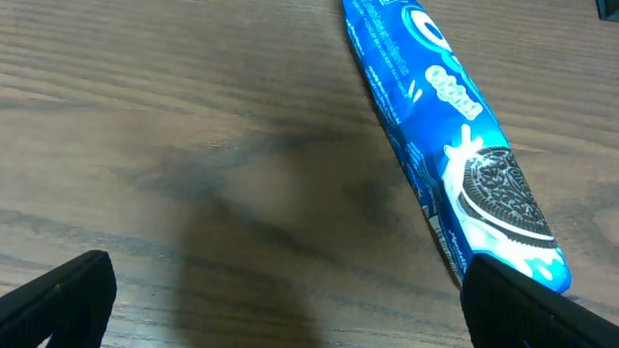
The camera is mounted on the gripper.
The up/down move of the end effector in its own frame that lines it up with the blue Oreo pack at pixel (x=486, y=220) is 0.026m down.
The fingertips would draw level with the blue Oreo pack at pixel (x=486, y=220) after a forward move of 0.054m.
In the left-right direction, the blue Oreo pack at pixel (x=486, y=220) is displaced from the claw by 0.083m right.
